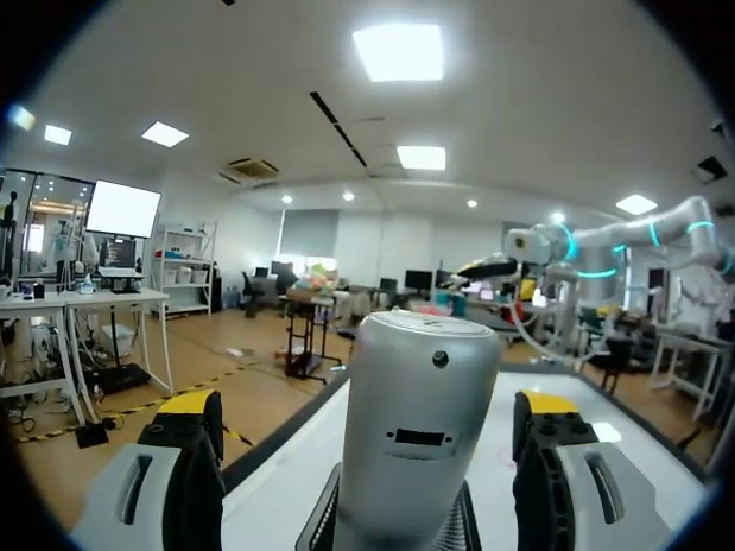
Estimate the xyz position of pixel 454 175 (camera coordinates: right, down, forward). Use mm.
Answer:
(1298, -1529, 3438)

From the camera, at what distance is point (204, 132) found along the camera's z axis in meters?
2.348

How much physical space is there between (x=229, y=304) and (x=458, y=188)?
4928 millimetres

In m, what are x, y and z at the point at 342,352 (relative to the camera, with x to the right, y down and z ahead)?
(-0.317, 0.966, 3.070)

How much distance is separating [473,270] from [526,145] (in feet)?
9.139

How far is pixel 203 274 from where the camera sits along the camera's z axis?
3963 millimetres

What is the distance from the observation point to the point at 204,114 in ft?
6.475

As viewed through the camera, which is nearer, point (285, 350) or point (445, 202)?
point (285, 350)

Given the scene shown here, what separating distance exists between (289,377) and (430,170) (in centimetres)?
327.9

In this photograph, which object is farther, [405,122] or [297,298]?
[405,122]

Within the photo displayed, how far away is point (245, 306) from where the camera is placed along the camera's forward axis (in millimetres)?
4972

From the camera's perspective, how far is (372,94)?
1912 mm

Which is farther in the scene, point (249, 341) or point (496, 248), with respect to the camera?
point (496, 248)

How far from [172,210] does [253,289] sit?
243.8 centimetres

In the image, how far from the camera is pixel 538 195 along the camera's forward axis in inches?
131.27

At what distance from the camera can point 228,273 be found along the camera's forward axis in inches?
186.35

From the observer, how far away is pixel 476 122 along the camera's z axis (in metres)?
2.085
